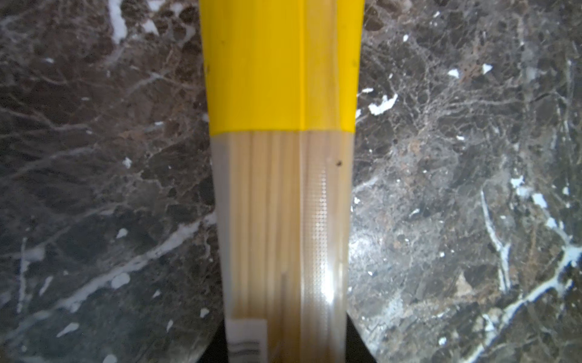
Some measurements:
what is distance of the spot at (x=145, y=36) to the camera I'd estimate 0.097 m.
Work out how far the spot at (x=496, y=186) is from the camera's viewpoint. I'd say 0.142 m.
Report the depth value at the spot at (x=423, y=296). Close to 0.129 m.
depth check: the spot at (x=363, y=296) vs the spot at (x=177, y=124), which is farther The spot at (x=363, y=296), I'd say.
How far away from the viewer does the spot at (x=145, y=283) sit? Approximately 0.097 m.
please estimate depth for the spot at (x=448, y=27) Close to 0.133 m.
